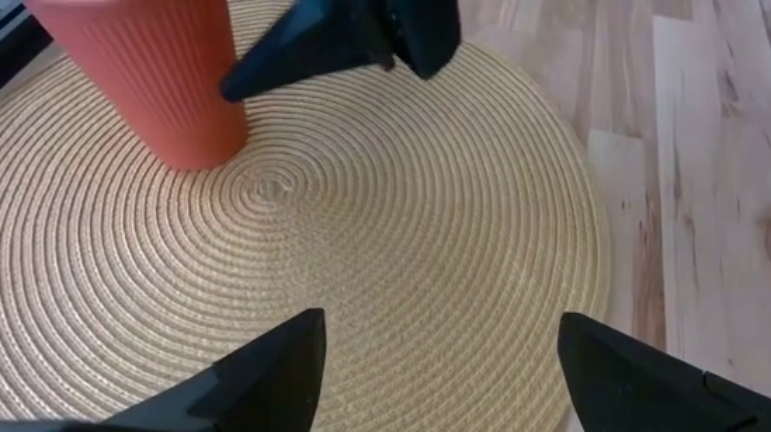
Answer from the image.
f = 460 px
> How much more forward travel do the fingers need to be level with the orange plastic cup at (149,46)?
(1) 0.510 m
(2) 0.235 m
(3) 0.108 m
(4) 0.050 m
3
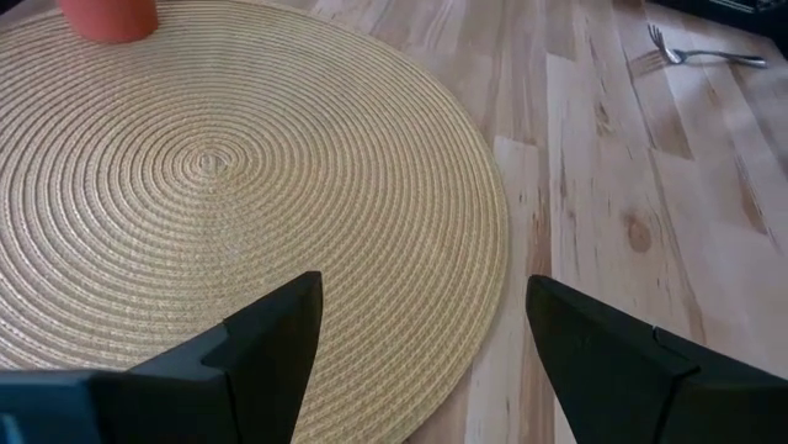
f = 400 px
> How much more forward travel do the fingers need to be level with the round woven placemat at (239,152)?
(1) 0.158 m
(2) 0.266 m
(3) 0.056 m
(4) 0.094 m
1
